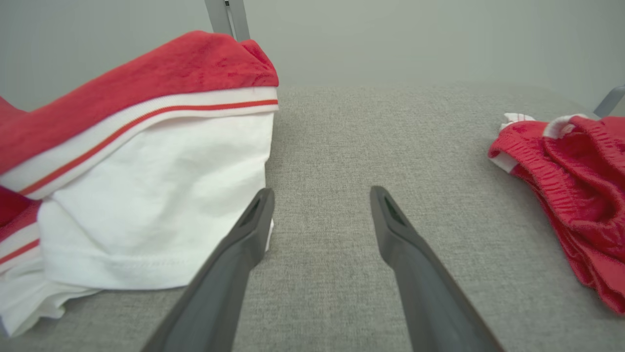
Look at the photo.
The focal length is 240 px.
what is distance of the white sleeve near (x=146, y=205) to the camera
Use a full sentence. The white sleeve near (x=146, y=205) lies at roughly 0.126 m from the camera.
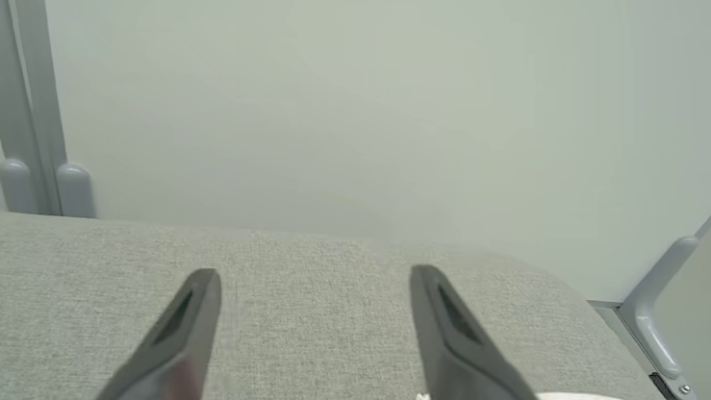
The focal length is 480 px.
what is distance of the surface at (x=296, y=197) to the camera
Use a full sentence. The surface at (x=296, y=197) lies at roughly 0.670 m from the camera.
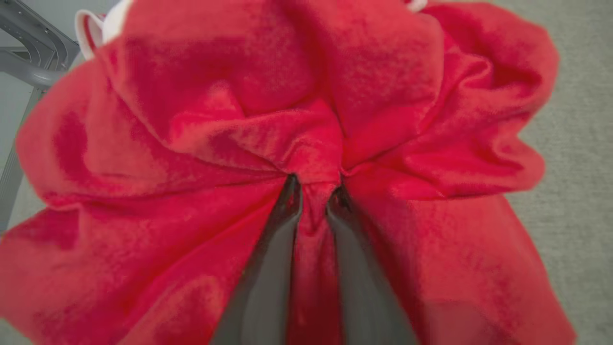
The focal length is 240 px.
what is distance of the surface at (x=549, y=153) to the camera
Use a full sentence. The surface at (x=549, y=153) lies at roughly 0.093 m from the camera.
